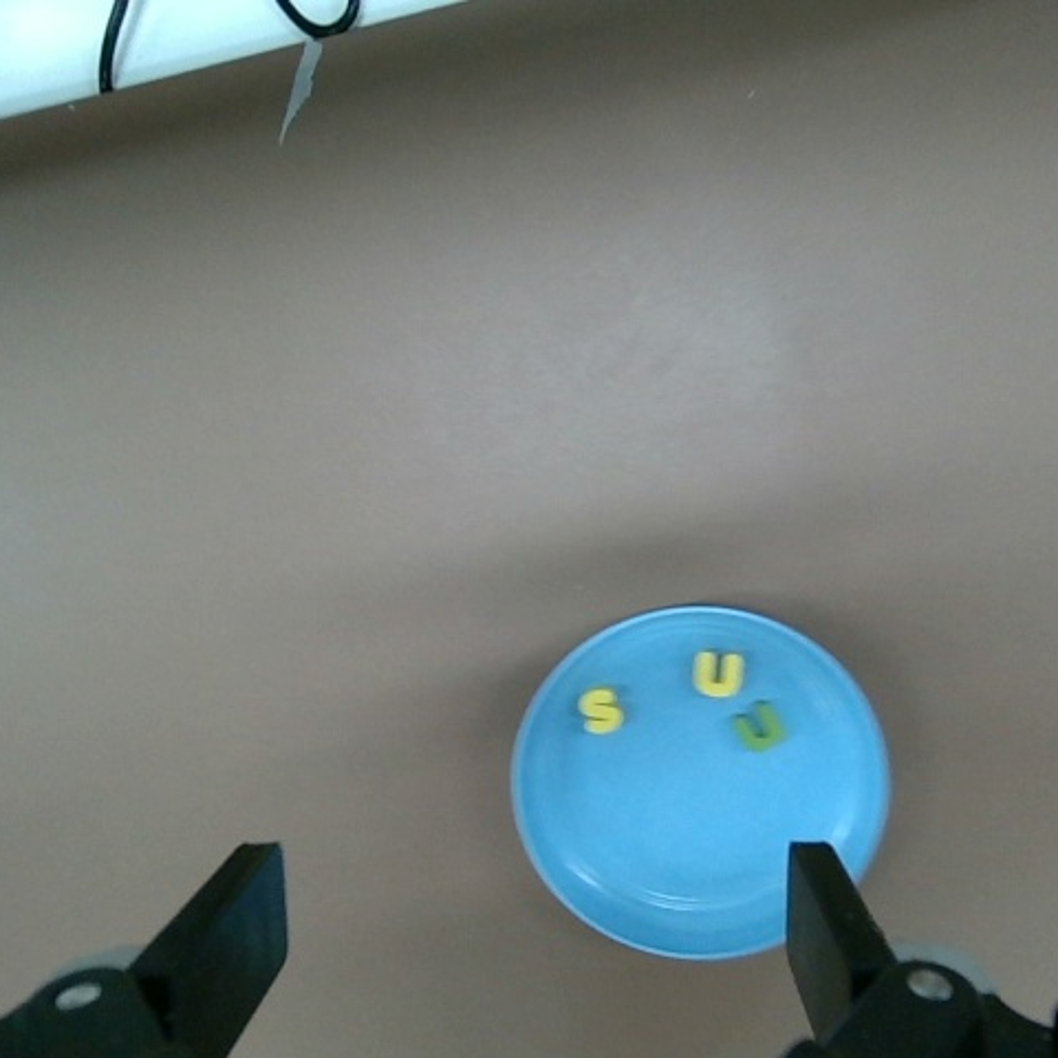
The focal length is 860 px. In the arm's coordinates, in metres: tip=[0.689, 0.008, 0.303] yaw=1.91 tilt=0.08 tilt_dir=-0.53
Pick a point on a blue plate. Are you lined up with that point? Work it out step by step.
Blue plate: at (697, 829)
Going straight down, the gripper lands at: (609, 574)
Error right in the picture ~ 0.047 m
Error up in the picture ~ -0.143 m
Picture right, in the arm's axes = (cos(yaw), sin(yaw)) = (cos(1.91), sin(1.91)) = (-0.333, 0.943)
Picture up, in the arm's axes = (-sin(yaw), cos(yaw)) = (-0.943, -0.333)
Move = error right * picture right + error up * picture up = 0.047 * (-0.333, 0.943) + (-0.143) * (-0.943, -0.333) = (0.119, 0.092) m
New position = tip + move = (0.689, 0.008) + (0.119, 0.092) = (0.808, 0.100) m
Distance to move = sqrt(0.119**2 + 0.092**2) = 0.150 m
Lined up (within 0.02 m)? 0.150 >= 0.02, so no
